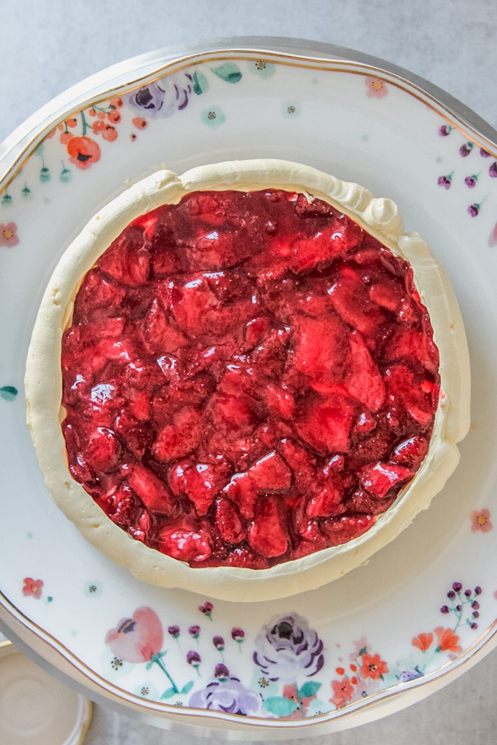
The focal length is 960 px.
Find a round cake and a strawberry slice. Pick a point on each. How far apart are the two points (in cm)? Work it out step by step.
Round cake: pixel (246, 380), depth ≈ 36.9 cm
Strawberry slice: pixel (363, 375), depth ≈ 36.8 cm
Offset in the image plane ≈ 4.5 cm
Depth offset = 36.9 - 36.8 = 0.1 cm
Distance = √(offset in the image plane² + depth offset²) = √(4.5² + 0.1²) = 4.5 cm
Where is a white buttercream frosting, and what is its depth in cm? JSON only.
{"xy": [52, 380], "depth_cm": 37.5}
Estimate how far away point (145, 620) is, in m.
0.40
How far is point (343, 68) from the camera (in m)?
0.39
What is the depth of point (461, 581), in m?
0.41
